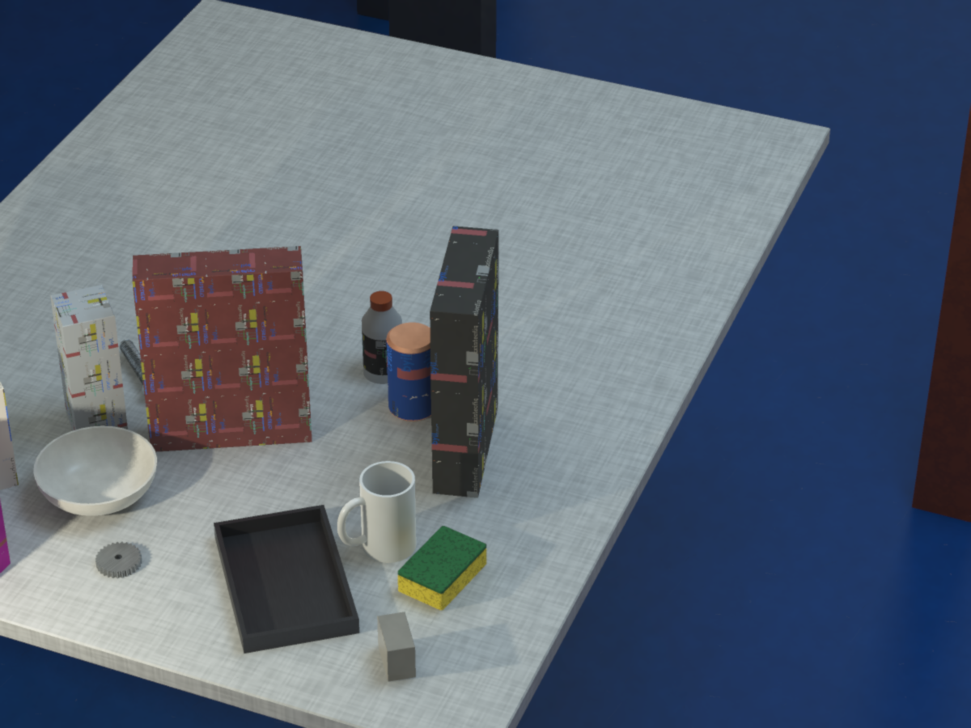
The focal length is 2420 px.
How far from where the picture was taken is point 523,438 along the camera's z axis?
320.8 centimetres

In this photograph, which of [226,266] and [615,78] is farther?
[615,78]

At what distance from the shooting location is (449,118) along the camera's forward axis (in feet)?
12.573

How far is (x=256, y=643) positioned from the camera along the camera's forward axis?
288.5 cm

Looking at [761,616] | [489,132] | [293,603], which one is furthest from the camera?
[761,616]

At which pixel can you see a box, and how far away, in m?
(89, 358), 3.120 m

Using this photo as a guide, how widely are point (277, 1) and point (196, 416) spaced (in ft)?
9.968

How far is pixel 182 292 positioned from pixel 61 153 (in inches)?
31.78

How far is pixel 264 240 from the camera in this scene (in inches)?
140.41

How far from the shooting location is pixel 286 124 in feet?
12.527

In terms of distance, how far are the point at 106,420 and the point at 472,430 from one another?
19.80 inches

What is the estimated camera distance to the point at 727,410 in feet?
15.613

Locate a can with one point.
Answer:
(409, 371)

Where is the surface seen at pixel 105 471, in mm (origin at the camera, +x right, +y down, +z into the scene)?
(-493, 139, 3147)

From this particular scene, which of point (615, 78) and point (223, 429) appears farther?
point (615, 78)

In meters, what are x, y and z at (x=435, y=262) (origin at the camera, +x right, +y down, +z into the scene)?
(-0.072, -0.148, 3.524)

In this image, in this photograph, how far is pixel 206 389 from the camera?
123.19 inches

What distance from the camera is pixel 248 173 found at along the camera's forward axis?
370.7cm

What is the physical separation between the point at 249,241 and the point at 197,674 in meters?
0.889
